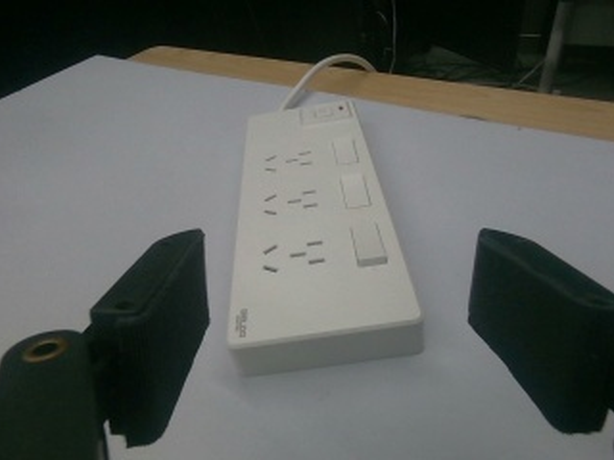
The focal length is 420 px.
[request] The spot at pixel x=269, y=98 and the strip: which one is nearer to the camera? Use a full sentence.
[reply] Between the spot at pixel x=269, y=98 and the strip, the one more in the foreground is the strip.
[request] Between the spot at pixel x=540, y=207 and the spot at pixel x=371, y=89, which is further from where the shot was taken? Use a full sentence.
[reply] Of the spot at pixel x=371, y=89 and the spot at pixel x=540, y=207, the one with the larger depth is the spot at pixel x=371, y=89.
